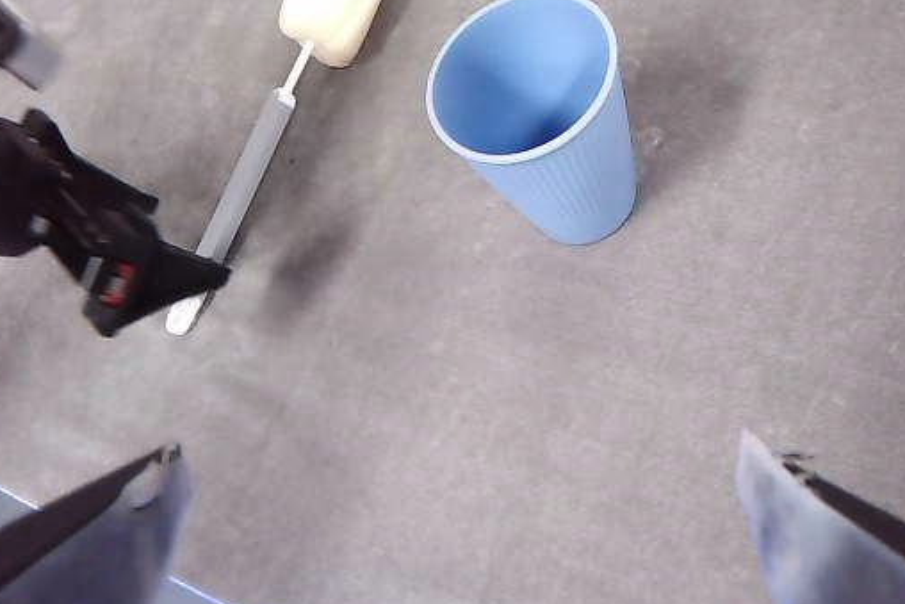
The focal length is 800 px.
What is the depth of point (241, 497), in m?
0.434
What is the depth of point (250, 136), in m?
0.528
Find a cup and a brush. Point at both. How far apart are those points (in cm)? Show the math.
Cup: at (537, 116), depth: about 40.8 cm
Brush: at (271, 136), depth: about 50.4 cm
Offset across the image: about 15.9 cm
Depth offset = 50.4 - 40.8 = 9.6 cm
Distance = sqrt(offset across the image^2 + depth offset^2) = sqrt(15.9^2 + 9.6^2) = 18.6 cm
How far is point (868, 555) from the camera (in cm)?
8.7
